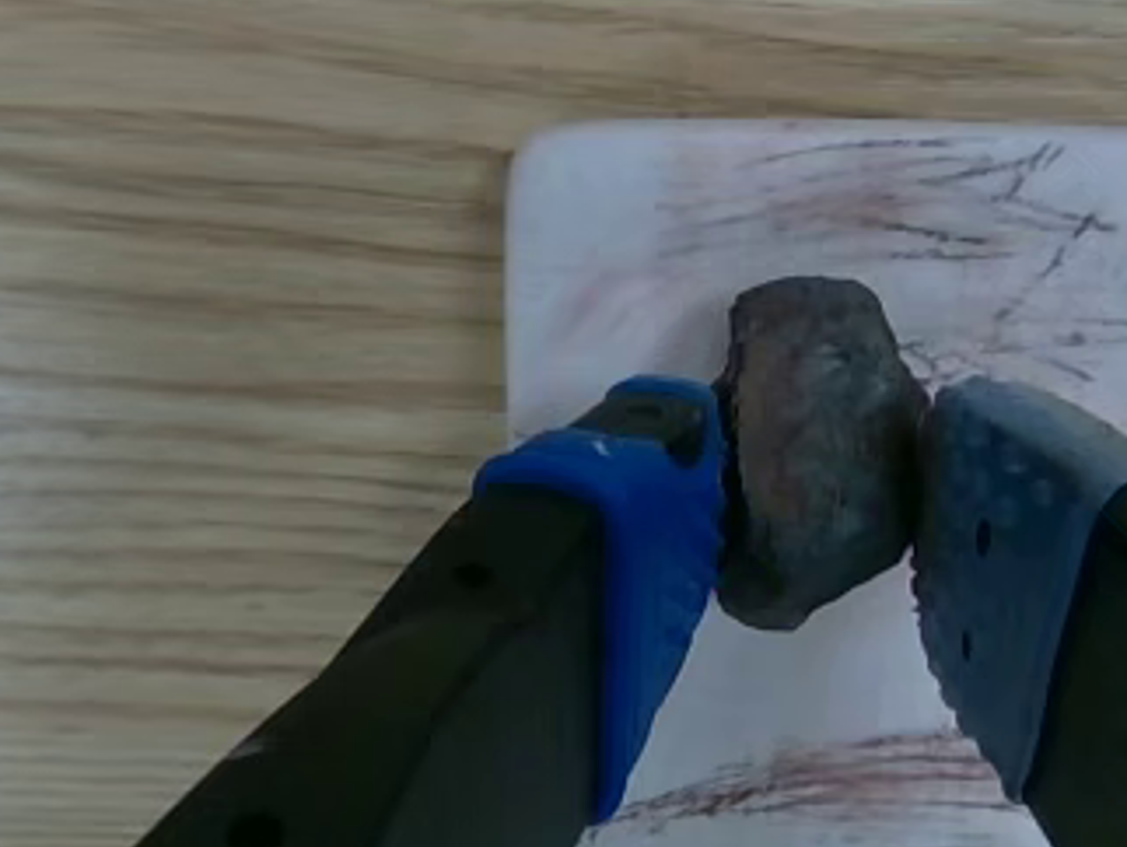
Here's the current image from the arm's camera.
The width across the mineral works out to 0.018m.
The direct distance between the mineral at [817, 446] and the streak plate at [621, 257] works out to 0.028m.
